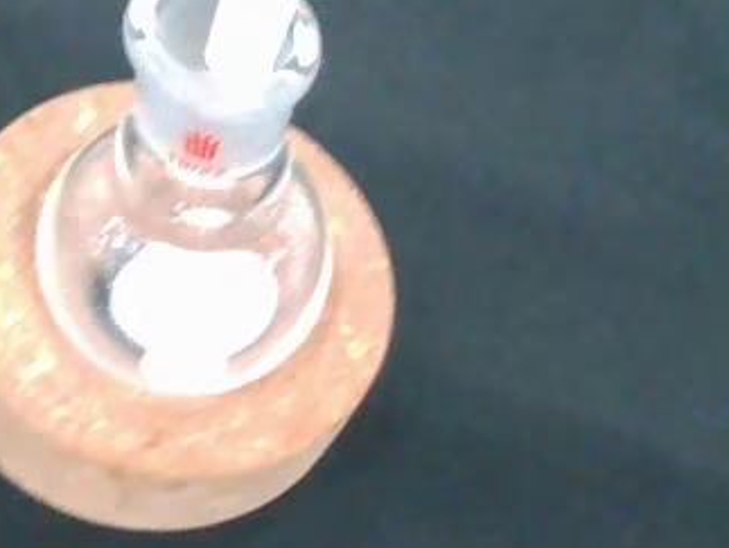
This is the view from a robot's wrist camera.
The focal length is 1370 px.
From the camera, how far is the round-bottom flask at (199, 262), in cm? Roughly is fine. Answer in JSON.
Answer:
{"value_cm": 23}
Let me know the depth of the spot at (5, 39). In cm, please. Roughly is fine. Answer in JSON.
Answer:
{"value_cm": 30}
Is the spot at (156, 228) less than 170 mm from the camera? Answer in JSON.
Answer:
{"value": false}
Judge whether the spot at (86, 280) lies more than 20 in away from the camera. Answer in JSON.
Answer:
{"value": false}
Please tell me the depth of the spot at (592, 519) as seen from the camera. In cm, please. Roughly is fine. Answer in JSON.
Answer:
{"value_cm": 28}
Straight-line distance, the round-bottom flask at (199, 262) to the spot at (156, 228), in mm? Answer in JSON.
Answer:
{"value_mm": 9}
